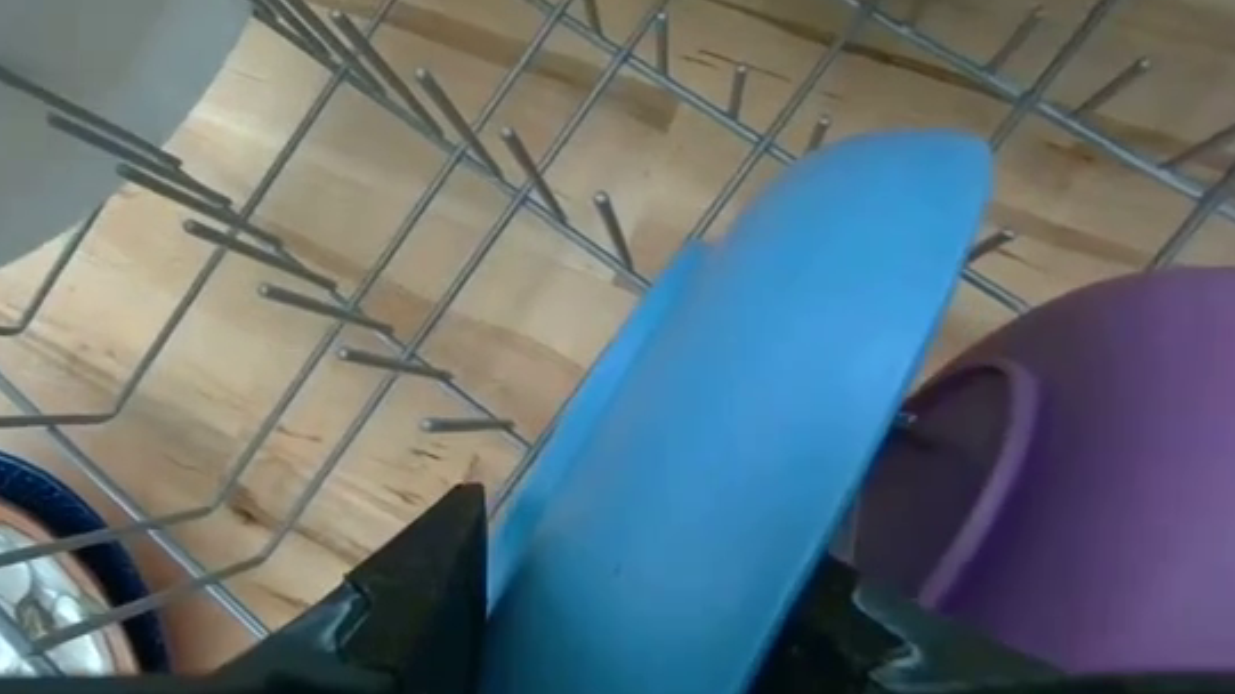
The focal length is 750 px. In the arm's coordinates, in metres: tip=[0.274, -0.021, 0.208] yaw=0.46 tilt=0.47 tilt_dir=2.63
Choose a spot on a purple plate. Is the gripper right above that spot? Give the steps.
Purple plate: at (1067, 455)
Spot straight below the gripper: (588, 510)
Offset right in the image ~ 0.075 m
Offset up in the image ~ 0.007 m
Image right, in the arm's axes = (cos(yaw), sin(yaw)) = (cos(0.46), sin(0.46)) = (0.896, 0.444)
Image up, in the arm's axes = (-sin(yaw), cos(yaw)) = (-0.444, 0.896)
Move = offset right * image right + offset up * image up = 0.075 * (0.896, 0.444) + 0.007 * (-0.444, 0.896) = (0.064, 0.040) m
New position = tip + move = (0.274, -0.021) + (0.064, 0.040) = (0.338, 0.019) m
Length of the move = sqrt(0.064**2 + 0.040**2) = 0.075 m
Lined up (within 0.02 m)? 0.075 >= 0.02, so no
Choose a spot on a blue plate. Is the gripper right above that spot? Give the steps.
Blue plate: at (704, 480)
Spot straight below the gripper: (588, 510)
Offset right in the image ~ 0.018 m
Offset up in the image ~ 0.007 m
Image right, in the arm's axes = (cos(yaw), sin(yaw)) = (cos(0.46), sin(0.46)) = (0.896, 0.444)
Image up, in the arm's axes = (-sin(yaw), cos(yaw)) = (-0.444, 0.896)
Move = offset right * image right + offset up * image up = 0.018 * (0.896, 0.444) + 0.007 * (-0.444, 0.896) = (0.013, 0.014) m
New position = tip + move = (0.274, -0.021) + (0.013, 0.014) = (0.287, -0.007) m
Length of the move = sqrt(0.013**2 + 0.014**2) = 0.019 m
Lined up (within 0.02 m)? 0.019 < 0.02, so yes
